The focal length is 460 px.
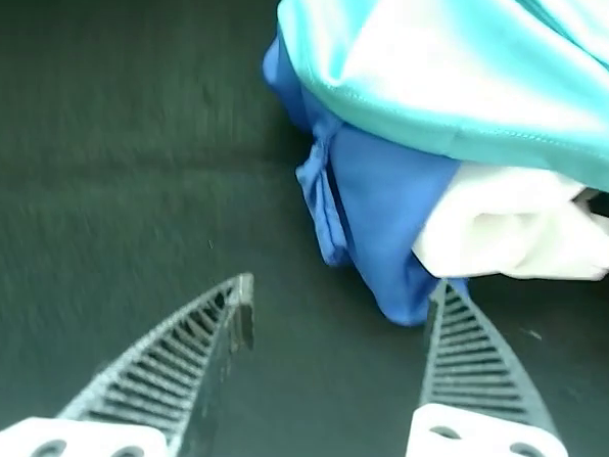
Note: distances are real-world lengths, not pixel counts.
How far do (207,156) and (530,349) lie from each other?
0.22m

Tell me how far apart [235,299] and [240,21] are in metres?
0.25

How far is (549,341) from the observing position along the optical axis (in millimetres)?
268

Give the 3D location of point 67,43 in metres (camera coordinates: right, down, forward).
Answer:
(-0.166, -0.130, 0.318)

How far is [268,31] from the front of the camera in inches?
12.18

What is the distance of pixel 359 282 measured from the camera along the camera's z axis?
261mm

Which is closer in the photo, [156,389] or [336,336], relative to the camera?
[156,389]

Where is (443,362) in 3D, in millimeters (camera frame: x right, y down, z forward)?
(28, 26, 94)

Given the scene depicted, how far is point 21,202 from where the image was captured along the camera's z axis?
0.928 feet

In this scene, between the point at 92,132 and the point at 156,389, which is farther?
the point at 92,132

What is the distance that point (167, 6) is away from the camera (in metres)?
0.32

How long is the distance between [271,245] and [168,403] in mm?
186

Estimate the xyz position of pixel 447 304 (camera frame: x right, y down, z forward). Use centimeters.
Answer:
(3.4, 1.8, 11.2)

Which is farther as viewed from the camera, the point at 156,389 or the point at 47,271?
the point at 47,271

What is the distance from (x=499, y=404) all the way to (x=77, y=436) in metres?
0.07

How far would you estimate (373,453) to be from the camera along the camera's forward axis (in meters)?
0.24

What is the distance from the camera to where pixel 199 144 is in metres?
0.29

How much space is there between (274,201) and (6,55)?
223mm

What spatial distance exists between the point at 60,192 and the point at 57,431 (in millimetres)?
246

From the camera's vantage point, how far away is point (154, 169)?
0.28 meters

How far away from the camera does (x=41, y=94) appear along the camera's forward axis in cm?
30.7
